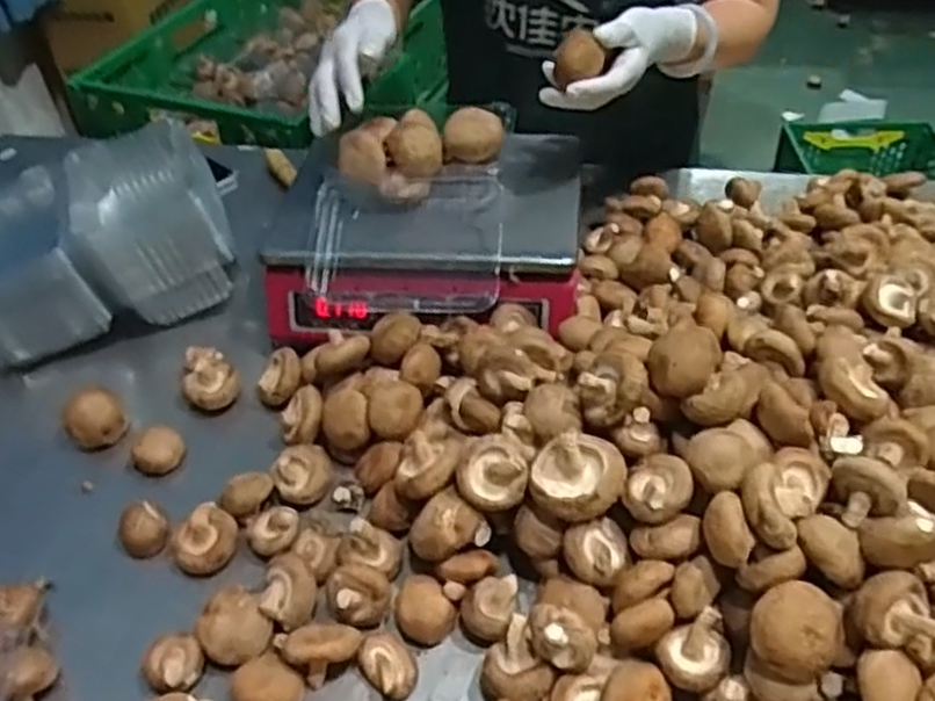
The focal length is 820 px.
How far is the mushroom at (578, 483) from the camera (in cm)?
57.8
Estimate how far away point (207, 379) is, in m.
0.762
